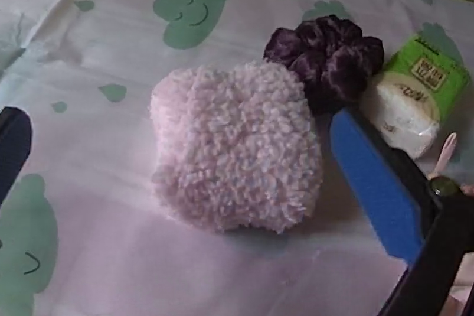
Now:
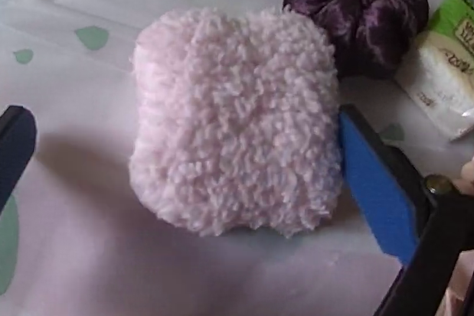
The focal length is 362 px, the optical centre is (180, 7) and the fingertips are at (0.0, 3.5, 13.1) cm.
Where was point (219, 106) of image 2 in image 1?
[213, 132]
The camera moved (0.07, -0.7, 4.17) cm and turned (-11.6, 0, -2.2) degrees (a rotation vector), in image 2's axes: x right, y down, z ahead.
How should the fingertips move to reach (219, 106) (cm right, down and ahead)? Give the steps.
Same point in image 1: (213, 132)
Lens distortion: small
Corrected for the turn = (213, 132) rotated by (11.6, 0, 2.2) degrees = (208, 55)
Disparity in y = 55 − 106 = -51 px
Pixels from centre = 55 − 7 = 48 px
Depth = (focal length × move down − pixels from centre × move ahead) ÷ disparity = (362 × (-0.7) − 48 × 4.17) ÷ (-51) = (-253.4 − 200.16) ÷ (-51) = -453.56 ÷ (-51) = 8.9 cm
Right of the camera = (x − centre x) × depth ÷ focal length = (219 − 180) × 8.9 ÷ 362 = 1.0 cm
Down from the camera = (y − centre y) × depth ÷ focal length = (106 − 7) × 8.9 ÷ 362 = 2.4 cm
Offset = (right, down, depth) − fingertips = (1.0, 2.4, 8.9) − (0.0, 3.5, 13.1) = (1.0, -1.1, -4.2) cm
If I closed now, would that point be between the fingertips? no
